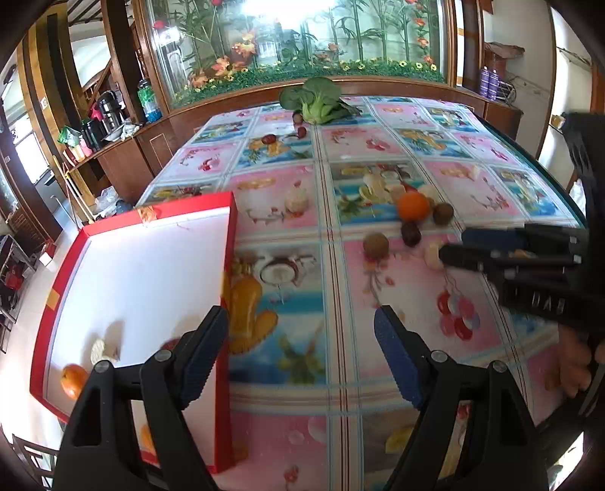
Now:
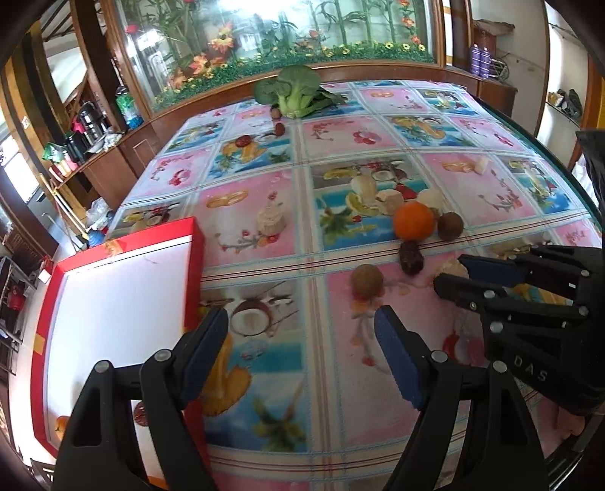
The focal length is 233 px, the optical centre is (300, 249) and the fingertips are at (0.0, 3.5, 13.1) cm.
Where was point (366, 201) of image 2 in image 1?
[376, 192]
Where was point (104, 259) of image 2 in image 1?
[134, 224]
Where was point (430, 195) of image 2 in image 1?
[428, 189]
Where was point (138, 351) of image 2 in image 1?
[167, 306]
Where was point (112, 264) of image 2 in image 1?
[143, 229]
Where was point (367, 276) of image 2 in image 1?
[376, 242]
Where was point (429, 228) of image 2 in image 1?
[426, 212]
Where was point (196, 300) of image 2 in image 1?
[231, 257]
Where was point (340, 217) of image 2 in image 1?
[354, 203]
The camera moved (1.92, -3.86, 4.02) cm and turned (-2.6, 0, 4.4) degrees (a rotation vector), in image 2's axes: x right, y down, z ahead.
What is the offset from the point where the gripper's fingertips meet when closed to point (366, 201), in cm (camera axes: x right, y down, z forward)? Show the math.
Match in image 1: (376, 192)
Lens distortion: too large to triangulate
Depth ≈ 21.8 cm
Right of the camera ≈ 6.5 cm
Down from the camera ≈ -4.6 cm
From the fingertips = (right, down, depth) - fingertips = (6.5, -4.6, 21.8) - (0.0, 3.5, 13.1) = (6.5, -8.1, 8.7) cm
If I closed now, would that point be between the fingertips? no
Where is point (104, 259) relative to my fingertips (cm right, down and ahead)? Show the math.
Match in image 1: (134, 224)
Lens distortion: too large to triangulate
Depth ≈ 21.2 cm
Right of the camera ≈ -24.2 cm
Down from the camera ≈ 1.3 cm
From the fingertips = (right, down, depth) - fingertips = (-24.2, 1.3, 21.2) - (0.0, 3.5, 13.1) = (-24.2, -2.2, 8.1) cm
If I closed now, would that point be between the fingertips? no
